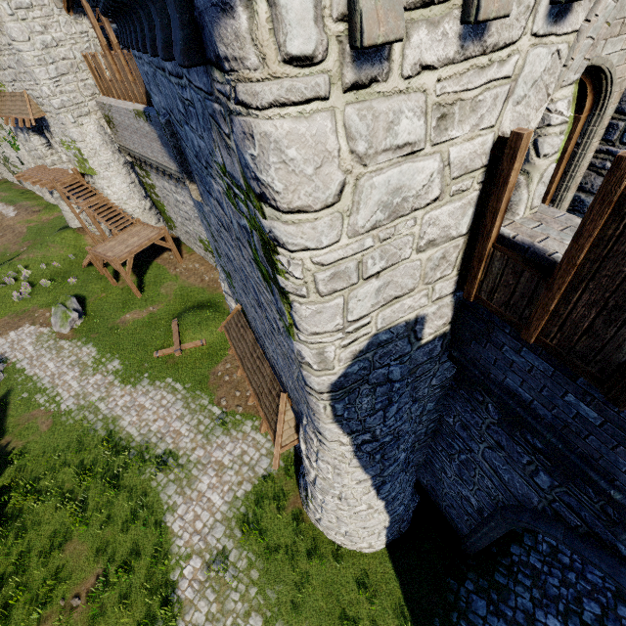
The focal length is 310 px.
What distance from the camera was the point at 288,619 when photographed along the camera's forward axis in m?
9.68

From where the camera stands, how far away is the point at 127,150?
21.3m

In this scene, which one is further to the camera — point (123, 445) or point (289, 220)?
point (123, 445)

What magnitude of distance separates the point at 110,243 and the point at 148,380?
10700 mm

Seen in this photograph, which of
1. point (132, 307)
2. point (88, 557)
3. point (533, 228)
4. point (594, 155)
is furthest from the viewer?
point (132, 307)

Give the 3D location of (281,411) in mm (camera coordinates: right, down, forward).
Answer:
(-882, 2726, 8680)

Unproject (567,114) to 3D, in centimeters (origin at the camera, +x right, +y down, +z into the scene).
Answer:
(275, -214, 338)

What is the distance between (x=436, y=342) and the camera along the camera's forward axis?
5.61 meters

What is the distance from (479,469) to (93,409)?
1745 centimetres

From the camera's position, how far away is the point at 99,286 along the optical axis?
23359 millimetres

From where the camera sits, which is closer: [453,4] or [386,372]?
[453,4]

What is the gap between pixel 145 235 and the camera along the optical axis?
2145 cm

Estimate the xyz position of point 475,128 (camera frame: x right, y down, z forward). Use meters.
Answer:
(1.61, -1.83, 3.10)

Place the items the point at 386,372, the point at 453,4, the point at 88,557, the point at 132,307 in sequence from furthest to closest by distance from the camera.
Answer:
1. the point at 132,307
2. the point at 88,557
3. the point at 386,372
4. the point at 453,4

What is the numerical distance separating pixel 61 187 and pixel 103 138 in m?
4.77

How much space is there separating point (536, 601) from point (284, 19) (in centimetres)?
1452

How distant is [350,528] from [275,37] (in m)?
11.4

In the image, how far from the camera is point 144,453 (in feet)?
46.0

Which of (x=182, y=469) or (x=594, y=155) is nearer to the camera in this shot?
(x=594, y=155)

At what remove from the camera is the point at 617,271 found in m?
2.82

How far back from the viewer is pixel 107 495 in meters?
12.9

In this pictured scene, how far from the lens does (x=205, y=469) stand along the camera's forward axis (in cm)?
1320

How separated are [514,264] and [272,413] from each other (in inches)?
293
